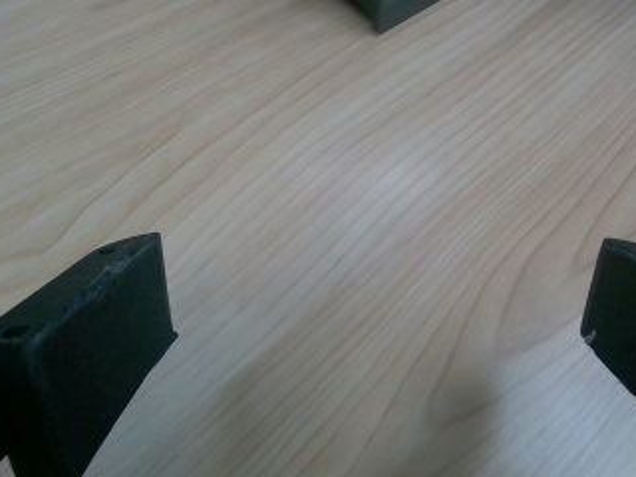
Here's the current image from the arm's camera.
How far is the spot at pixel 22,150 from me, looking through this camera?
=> 16.3 cm.
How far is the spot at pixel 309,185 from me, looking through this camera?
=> 15.2 cm.
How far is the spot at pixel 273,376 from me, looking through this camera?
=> 12.1 cm.
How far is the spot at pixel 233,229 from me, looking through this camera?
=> 14.4 cm.
